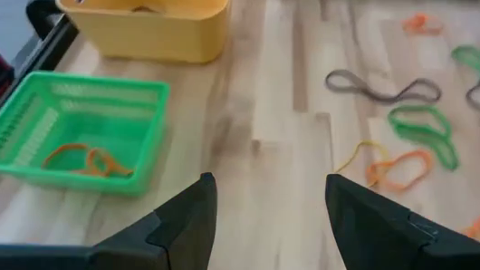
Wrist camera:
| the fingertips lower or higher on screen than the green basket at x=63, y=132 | lower |
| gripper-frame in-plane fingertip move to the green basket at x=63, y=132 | left 21.4 cm, down 5.3 cm |
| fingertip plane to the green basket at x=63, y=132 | 20.8 cm |
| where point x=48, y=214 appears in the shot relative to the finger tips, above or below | below |
